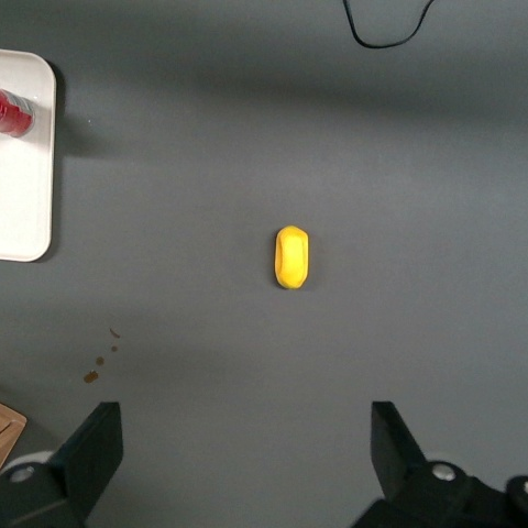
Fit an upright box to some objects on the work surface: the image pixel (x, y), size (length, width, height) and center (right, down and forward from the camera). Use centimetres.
- yellow computer mouse: [292, 241], [7.9, 3.9, 4.7], [3.4, -1.0, 56.2] cm

